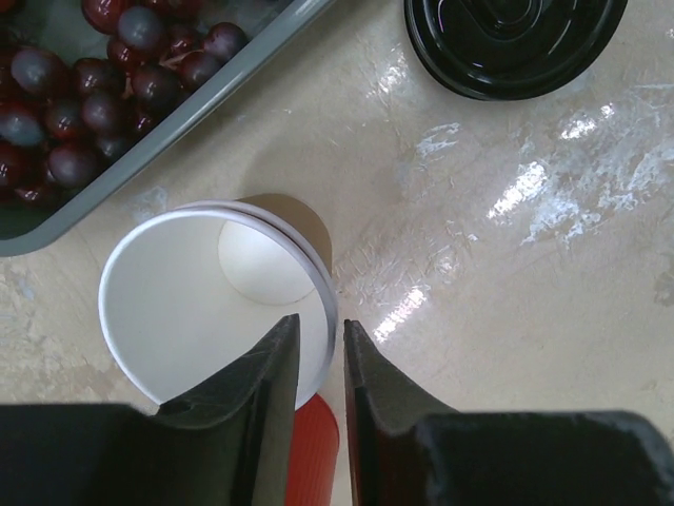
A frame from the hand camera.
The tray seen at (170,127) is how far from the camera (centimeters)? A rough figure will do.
17cm.
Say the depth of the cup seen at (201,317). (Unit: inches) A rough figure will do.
8in.
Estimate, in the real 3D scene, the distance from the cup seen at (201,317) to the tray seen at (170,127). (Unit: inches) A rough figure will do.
3in.
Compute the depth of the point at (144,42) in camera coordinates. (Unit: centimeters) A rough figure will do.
18cm.
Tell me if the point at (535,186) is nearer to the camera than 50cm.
Yes.
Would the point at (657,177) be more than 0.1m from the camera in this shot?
Yes.
